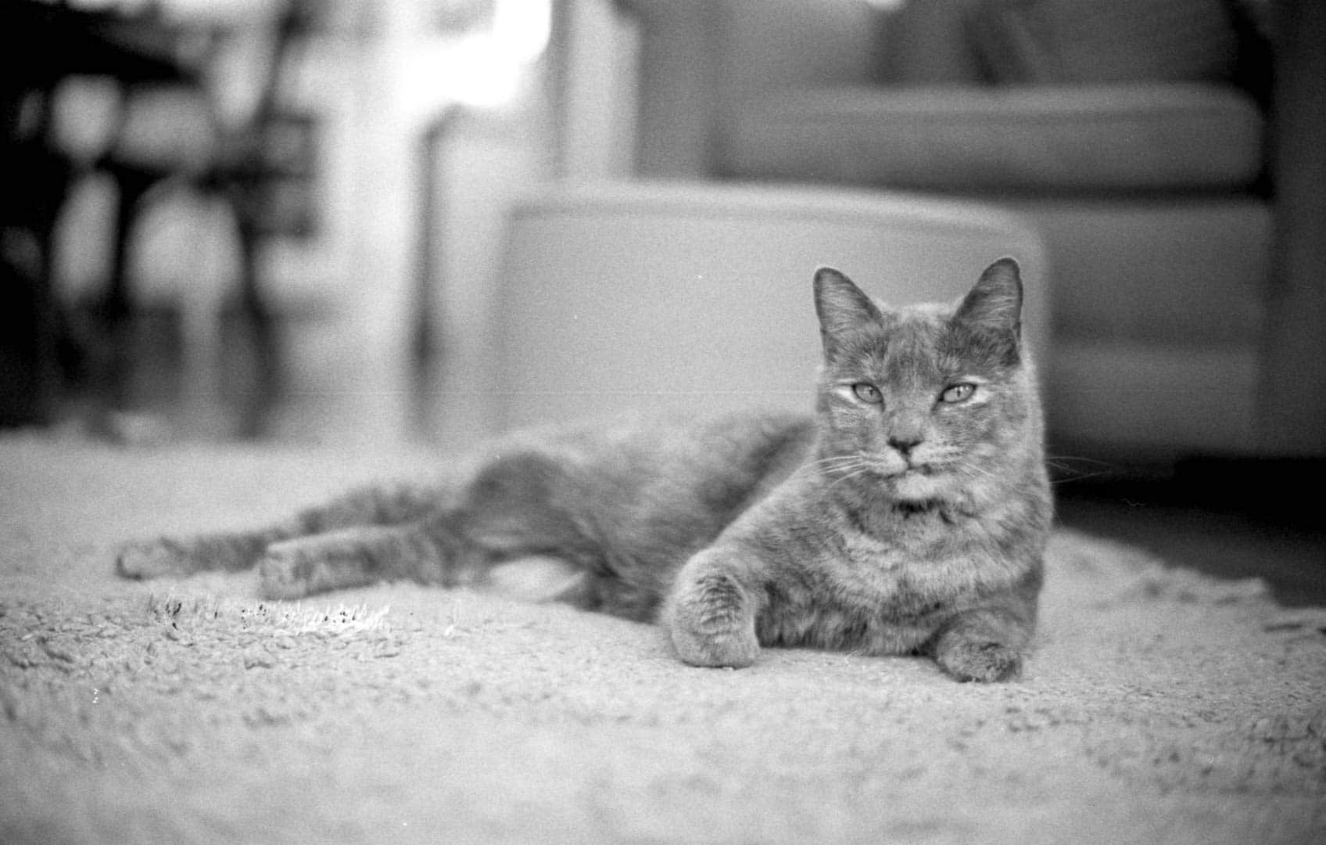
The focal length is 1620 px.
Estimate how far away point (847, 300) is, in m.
0.984
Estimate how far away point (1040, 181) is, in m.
1.563
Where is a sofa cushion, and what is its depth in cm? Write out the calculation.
Position in the image: (1003, 139)
Opposite edges: (724, 135), (1261, 139)
Span in pixels = √((1261 - 724)² + (139 - 135)²) = 537 px
Physical span ≈ 51.5 cm
Distance = focal length · physical span / span in pixels = 1620 · 51.5 / 537 = 155.4 cm
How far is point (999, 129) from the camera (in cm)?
155.0
